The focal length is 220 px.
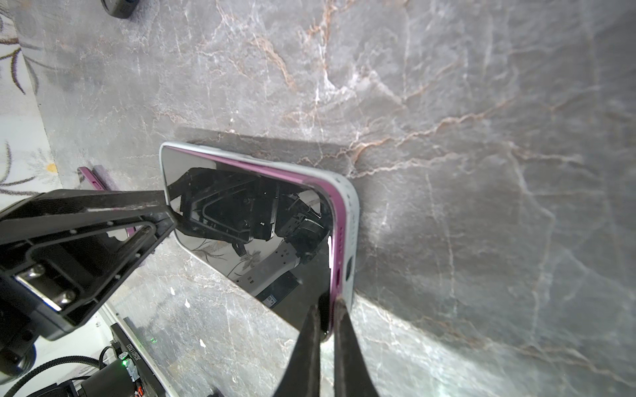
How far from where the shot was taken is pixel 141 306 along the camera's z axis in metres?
0.33

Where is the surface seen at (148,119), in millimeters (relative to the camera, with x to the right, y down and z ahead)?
(-144, -54, 182)

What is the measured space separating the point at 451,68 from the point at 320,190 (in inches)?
2.22

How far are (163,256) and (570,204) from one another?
29.7 centimetres

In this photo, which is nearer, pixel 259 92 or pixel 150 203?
pixel 259 92

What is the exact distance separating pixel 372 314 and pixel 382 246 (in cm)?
3.3

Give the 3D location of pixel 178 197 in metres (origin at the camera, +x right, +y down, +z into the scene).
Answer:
(-0.103, 0.004, 0.156)

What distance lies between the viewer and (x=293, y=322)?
11.8cm

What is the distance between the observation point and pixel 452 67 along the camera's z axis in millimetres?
66

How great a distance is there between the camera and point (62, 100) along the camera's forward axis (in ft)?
1.03

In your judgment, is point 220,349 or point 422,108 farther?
point 220,349

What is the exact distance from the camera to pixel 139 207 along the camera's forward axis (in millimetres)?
148

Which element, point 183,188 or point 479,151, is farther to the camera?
point 183,188

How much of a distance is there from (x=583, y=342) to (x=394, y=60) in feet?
0.32

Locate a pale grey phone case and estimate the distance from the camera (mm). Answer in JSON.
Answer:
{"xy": [351, 220], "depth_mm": 91}

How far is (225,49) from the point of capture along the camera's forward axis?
11.6cm

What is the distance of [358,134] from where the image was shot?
8.7 cm

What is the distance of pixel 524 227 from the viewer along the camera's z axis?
0.07m
